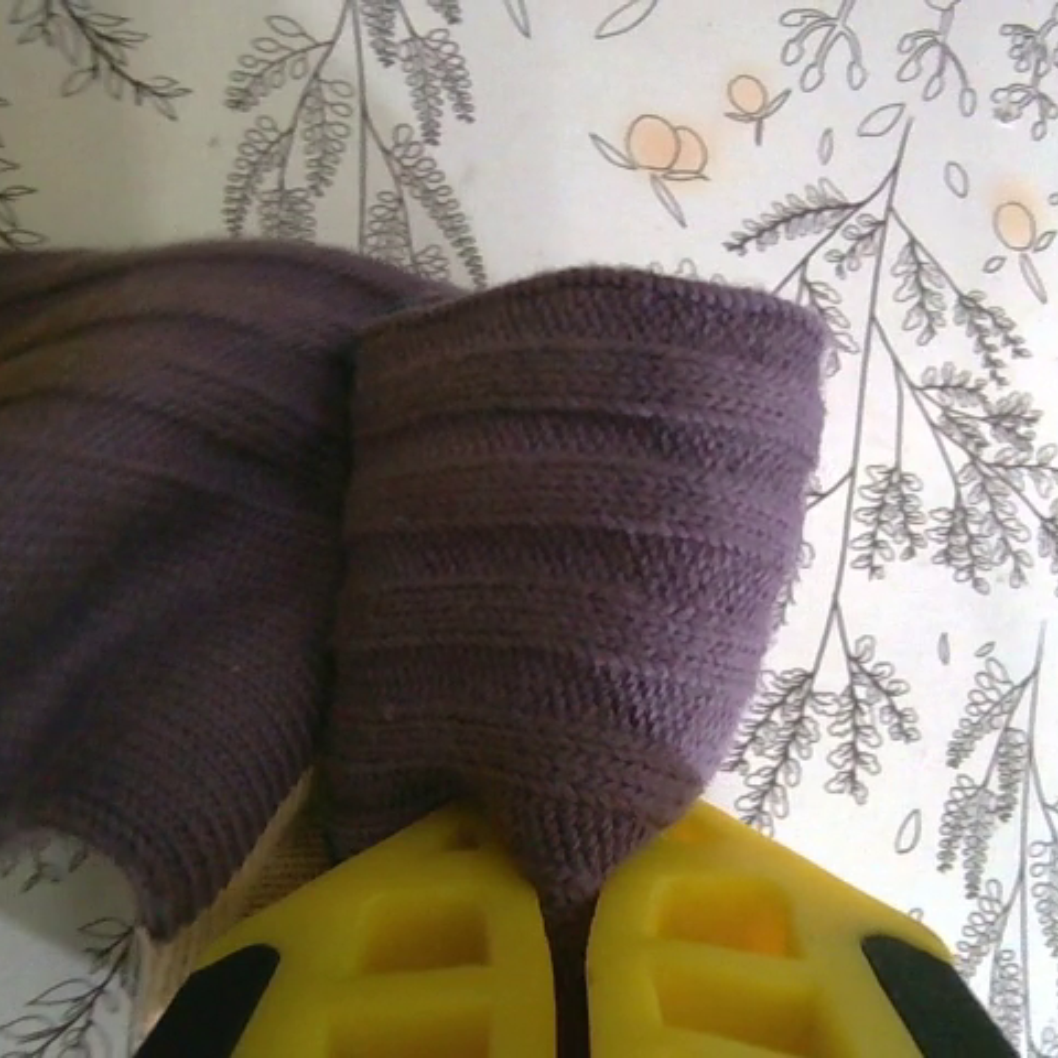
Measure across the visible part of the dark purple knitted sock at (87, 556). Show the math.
Real span ≈ 6.7 cm
Opposite edges: (10, 833), (175, 247)
Span in pixels = √((175 − 10)² + (833 − 247)²) = 609 px
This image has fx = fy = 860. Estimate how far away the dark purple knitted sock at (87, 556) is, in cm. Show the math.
Depth = focal length × real span / span in pixels = 860 × 6.7 / 609 = 9.5 cm
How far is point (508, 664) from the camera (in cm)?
7.4
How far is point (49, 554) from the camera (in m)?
0.085
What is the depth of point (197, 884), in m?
0.083
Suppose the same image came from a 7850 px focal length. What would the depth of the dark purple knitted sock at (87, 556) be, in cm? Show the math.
Depth = focal length × real span / span in pixels = 7850 × 6.7 / 609 = 86.4 cm
